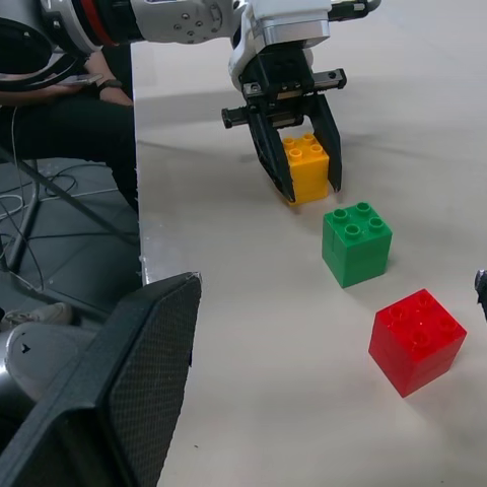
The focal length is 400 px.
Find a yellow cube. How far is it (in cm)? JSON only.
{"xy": [307, 157], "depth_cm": 27.3}
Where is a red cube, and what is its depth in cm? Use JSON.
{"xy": [418, 339], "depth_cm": 17.4}
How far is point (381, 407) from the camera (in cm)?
18.9
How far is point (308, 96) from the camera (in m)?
0.290
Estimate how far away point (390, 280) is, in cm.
24.3
